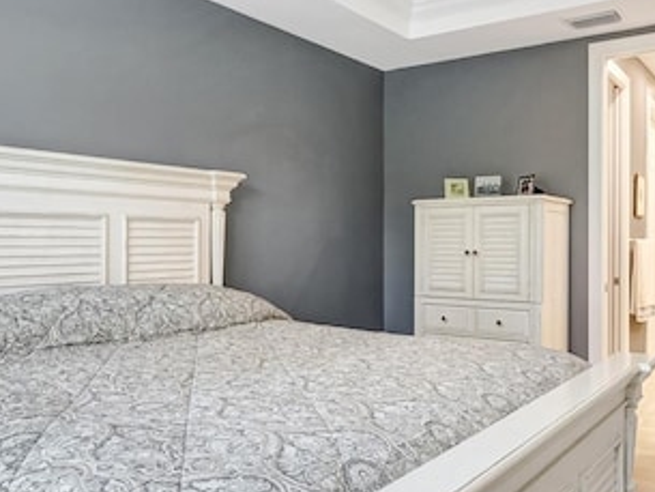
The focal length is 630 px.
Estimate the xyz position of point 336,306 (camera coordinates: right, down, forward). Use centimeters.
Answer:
(8, 39, 412)

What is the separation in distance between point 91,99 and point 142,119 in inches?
9.9

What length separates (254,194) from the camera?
11.8 ft

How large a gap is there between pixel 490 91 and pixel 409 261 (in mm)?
1277

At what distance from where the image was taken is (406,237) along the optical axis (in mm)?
4416

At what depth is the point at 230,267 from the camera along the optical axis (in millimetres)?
3482

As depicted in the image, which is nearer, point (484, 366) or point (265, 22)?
point (484, 366)

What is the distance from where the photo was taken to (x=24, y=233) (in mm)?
2564

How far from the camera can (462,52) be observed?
4039 mm

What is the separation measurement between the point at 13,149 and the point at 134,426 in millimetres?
1744

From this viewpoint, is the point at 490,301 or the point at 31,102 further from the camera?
the point at 490,301

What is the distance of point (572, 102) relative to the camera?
3691mm

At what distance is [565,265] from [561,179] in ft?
1.75

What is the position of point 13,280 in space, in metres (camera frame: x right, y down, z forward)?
(-1.16, 0.13, 2.53)

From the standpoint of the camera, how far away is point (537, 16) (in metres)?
3.33

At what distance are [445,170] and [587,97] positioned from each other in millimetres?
1034

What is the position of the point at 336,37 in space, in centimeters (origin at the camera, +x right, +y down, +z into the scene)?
(7, -126, 382)

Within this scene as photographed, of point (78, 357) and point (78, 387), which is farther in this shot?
point (78, 357)

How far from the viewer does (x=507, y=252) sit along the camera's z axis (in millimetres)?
3547

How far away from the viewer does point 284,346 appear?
208cm

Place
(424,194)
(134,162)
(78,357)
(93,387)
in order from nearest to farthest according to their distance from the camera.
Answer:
1. (93,387)
2. (78,357)
3. (134,162)
4. (424,194)

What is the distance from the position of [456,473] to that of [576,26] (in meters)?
3.19

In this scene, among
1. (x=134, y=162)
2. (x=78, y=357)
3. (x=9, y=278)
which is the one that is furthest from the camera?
(x=134, y=162)
